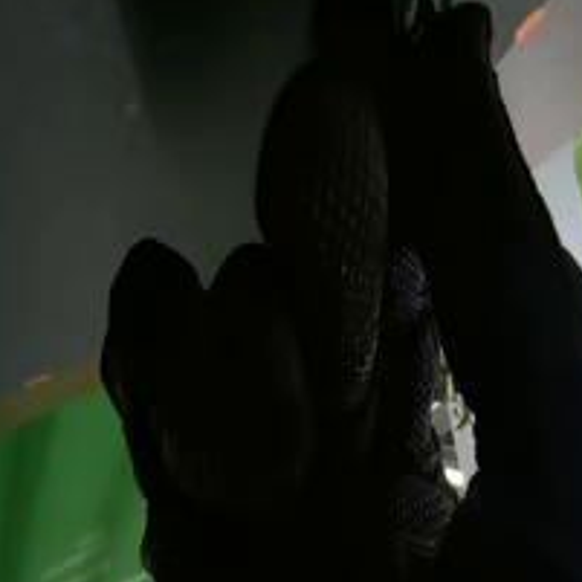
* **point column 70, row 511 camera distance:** 1134 mm
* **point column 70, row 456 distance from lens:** 1142 mm
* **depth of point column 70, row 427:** 1146 mm
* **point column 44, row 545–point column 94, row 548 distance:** 150 mm
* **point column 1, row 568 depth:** 1085 mm
